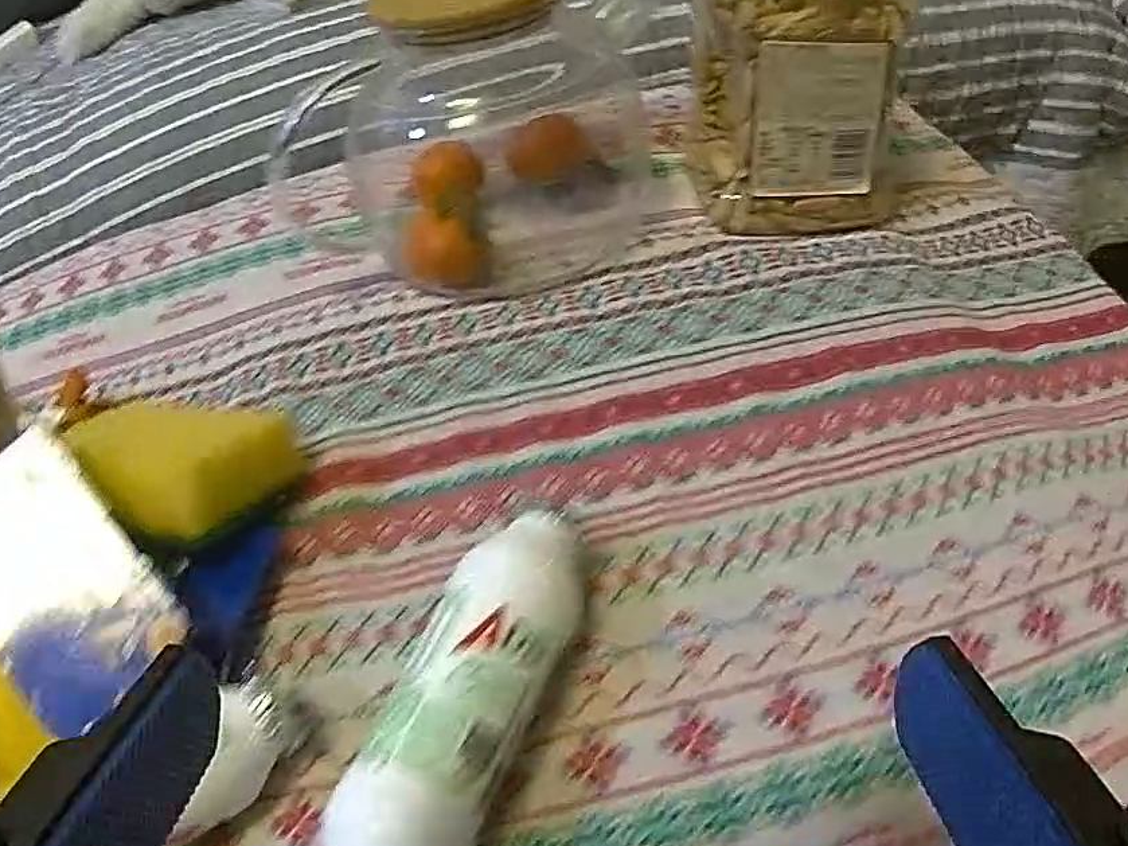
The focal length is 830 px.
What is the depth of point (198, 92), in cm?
43.9
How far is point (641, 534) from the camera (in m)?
0.264
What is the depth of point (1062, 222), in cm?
56.5
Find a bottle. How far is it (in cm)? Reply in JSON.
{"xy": [406, 810], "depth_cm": 17.8}
